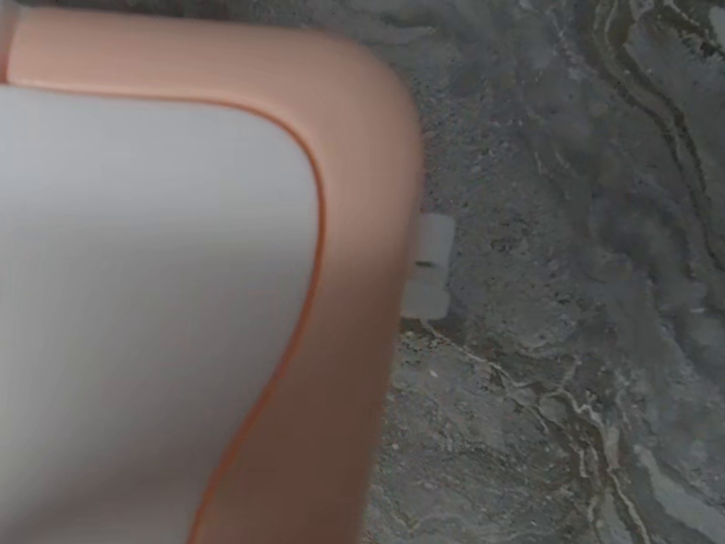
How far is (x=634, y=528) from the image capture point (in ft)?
0.92

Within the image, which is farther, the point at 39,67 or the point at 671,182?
the point at 671,182

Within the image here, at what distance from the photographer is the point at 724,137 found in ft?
1.01

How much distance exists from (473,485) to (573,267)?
88 mm

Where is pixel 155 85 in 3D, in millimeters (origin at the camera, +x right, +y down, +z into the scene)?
(-37, -32, 112)

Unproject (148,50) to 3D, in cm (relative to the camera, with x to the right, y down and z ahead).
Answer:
(-3.9, -3.9, 11.4)

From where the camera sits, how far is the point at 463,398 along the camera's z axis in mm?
275

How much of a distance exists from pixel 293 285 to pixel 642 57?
0.773 ft

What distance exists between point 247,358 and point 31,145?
0.05 metres

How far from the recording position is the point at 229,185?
0.371ft

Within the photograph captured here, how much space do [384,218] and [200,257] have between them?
0.106 ft

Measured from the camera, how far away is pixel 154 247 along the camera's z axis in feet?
0.36

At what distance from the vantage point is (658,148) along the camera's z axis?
0.30 meters

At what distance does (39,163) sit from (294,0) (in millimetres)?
201

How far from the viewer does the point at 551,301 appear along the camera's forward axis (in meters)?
0.29

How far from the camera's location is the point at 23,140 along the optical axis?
106 mm

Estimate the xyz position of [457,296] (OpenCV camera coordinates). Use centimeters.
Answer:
(3.4, 1.0, 28.0)

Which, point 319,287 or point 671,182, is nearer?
point 319,287

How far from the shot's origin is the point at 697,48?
31.1 cm

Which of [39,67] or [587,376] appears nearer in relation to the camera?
[39,67]

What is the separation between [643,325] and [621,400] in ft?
0.09
